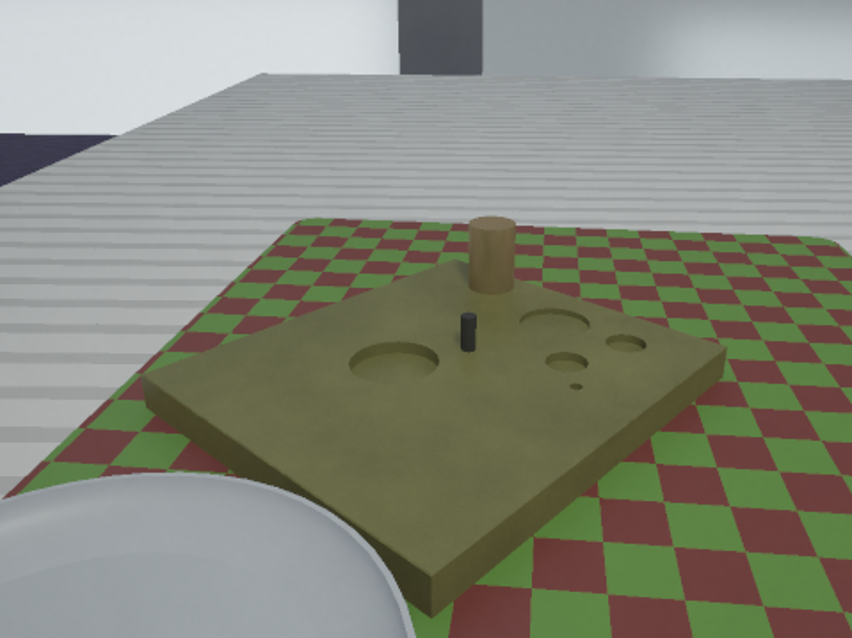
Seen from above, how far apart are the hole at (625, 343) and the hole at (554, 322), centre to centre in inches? 1.5
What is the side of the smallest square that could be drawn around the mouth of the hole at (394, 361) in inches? 1.5
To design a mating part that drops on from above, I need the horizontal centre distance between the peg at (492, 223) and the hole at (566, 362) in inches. 3.7
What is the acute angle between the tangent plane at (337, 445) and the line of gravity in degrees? 90
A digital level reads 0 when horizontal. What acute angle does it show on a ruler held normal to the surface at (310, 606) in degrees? 70
